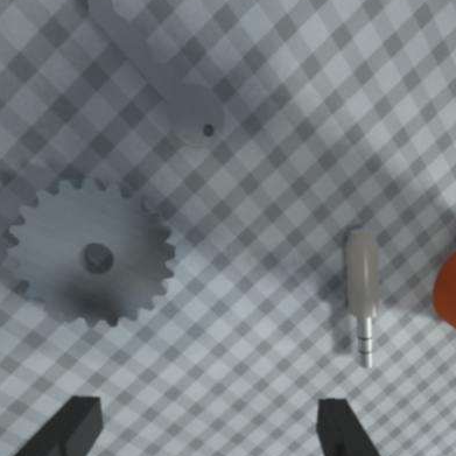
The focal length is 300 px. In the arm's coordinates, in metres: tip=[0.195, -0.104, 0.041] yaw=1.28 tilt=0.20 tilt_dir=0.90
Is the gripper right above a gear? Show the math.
Gear: at (71, 265)
Spot straight below the gripper: (204, 349)
Gap right in the image ≈ -0.045 m
Gap up in the image ≈ 0.043 m
Image right, in the arm's axes = (cos(yaw), sin(yaw)) = (cos(1.28), sin(1.28)) = (0.287, 0.958)
Image up, in the arm's axes = (-sin(yaw), cos(yaw)) = (-0.958, 0.287)
Move = gap right × image right + gap up × image up = -0.045 × (0.287, 0.958) + 0.043 × (-0.958, 0.287) = (-0.054, -0.031) m
New position = tip + move = (0.195, -0.104) + (-0.054, -0.031) = (0.141, -0.135) m
Distance to move = √((-0.054)² + (-0.031)²) = 0.062 m
Lined up (within 0.02 m)? 0.062 ≥ 0.02, so no
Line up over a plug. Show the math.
Plug: at (363, 288)
Spot straight below the gripper: (204, 349)
Gap right in the image ≈ 0.066 m
Gap up in the image ≈ 0.030 m
Image right, in the arm's axes = (cos(yaw), sin(yaw)) = (cos(1.28), sin(1.28)) = (0.287, 0.958)
Image up, in the arm's axes = (-sin(yaw), cos(yaw)) = (-0.958, 0.287)
Move = gap right × image right + gap up × image up = 0.066 × (0.287, 0.958) + 0.030 × (-0.958, 0.287) = (-0.010, 0.072) m
New position = tip + move = (0.195, -0.104) + (-0.010, 0.072) = (0.185, -0.032) m
Distance to move = √((-0.010)² + 0.072²) = 0.073 m
Lined up before the move (within 0.02 m)? 0.073 ≥ 0.02, so no
